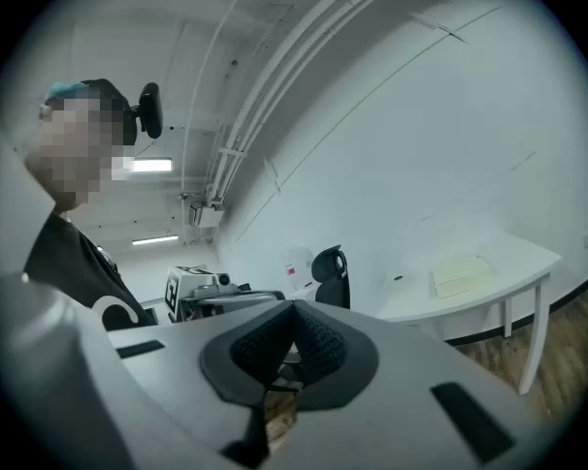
**Question:** Which is further off, the point at [234, 286] or the point at [409, 264]? Tell me briefly.
**Answer:** The point at [409, 264] is further.

**Question:** Please report the distance between the lens and the point at [210, 143]. Tell me briefly.
**Answer:** Estimated at 2195 mm.

**Question:** Which of the point at [305, 162] and the point at [425, 227] is at the front, depth-wise? Tell me briefly.
**Answer:** That's the point at [425, 227].

**Question:** How far does the point at [392, 256] lie from the point of view of this shot? Tell me briefly.
**Answer:** I'd say 1010 mm.

**Question:** Measure the point at [210, 143] to the point at [324, 138], straight line. Tell me briefly.
**Answer:** 2144 mm or so.

